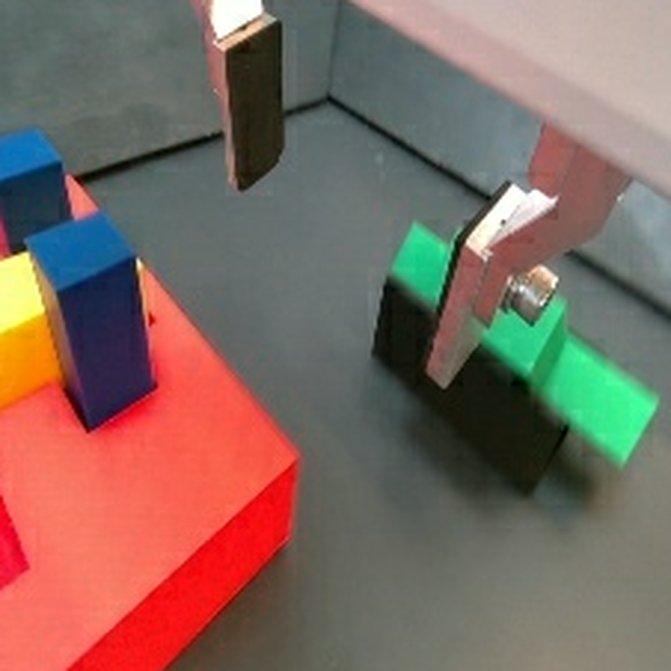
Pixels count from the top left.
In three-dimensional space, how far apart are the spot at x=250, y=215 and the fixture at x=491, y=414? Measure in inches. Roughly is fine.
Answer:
10 in.
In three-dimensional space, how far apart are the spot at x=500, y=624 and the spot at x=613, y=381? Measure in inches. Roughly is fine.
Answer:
5 in.
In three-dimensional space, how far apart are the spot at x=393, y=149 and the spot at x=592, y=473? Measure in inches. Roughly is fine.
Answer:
14 in.
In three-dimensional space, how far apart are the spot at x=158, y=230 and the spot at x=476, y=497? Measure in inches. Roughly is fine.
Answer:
11 in.
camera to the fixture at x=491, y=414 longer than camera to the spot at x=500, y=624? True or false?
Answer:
True.
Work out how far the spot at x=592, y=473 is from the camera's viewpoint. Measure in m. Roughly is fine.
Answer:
0.29 m.
